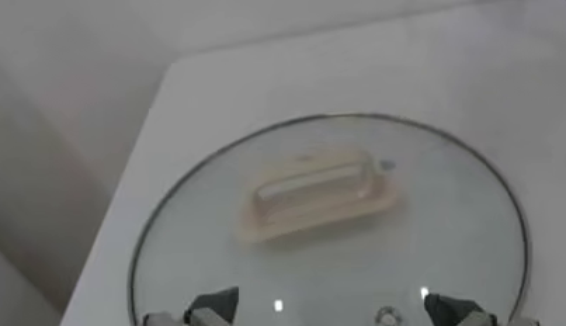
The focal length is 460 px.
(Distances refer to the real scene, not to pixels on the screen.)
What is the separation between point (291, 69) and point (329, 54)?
0.162 ft

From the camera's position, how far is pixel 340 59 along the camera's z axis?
0.526 metres

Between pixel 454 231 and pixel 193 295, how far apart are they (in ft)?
0.601

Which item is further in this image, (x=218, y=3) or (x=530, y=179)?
(x=218, y=3)

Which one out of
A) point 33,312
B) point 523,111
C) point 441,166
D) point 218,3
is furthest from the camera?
point 33,312

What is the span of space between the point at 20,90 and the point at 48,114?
45 mm

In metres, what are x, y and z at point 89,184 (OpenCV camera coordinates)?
(-0.305, 0.035, 0.746)

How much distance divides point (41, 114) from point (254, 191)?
1.615ft

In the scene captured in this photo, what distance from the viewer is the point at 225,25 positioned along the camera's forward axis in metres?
0.591

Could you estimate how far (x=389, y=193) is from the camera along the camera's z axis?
0.307 metres

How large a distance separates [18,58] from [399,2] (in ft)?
1.600

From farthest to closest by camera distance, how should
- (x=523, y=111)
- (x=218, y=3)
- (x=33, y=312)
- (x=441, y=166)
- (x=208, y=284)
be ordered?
(x=33, y=312), (x=218, y=3), (x=523, y=111), (x=441, y=166), (x=208, y=284)

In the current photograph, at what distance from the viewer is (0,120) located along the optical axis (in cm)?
67.0

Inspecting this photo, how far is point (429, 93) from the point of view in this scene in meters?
0.443

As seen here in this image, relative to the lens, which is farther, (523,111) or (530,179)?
(523,111)

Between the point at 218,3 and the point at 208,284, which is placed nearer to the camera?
the point at 208,284

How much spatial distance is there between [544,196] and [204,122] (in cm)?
32.0

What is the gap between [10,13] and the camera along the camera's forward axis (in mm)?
579

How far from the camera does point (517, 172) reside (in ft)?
1.131

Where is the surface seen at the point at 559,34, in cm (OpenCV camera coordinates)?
(29.3, -13.5, 47.7)

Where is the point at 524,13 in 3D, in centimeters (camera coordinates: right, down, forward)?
(28.0, -17.3, 52.7)

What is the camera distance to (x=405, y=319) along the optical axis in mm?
264

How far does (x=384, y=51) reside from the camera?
522mm
